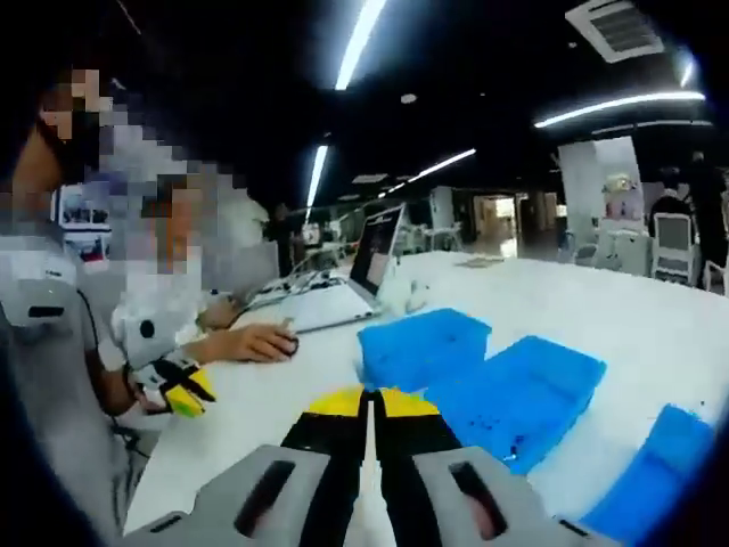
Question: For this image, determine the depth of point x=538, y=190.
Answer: Close to 133 inches.

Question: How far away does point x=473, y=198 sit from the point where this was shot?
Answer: Looks like 160 inches.

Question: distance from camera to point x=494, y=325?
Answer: Looks like 16 inches.

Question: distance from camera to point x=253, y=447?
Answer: 7 inches or so.

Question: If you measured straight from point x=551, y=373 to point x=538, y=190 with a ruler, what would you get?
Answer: Best guess: 180 inches.

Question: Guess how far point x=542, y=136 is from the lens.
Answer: Roughly 119 inches from the viewpoint.

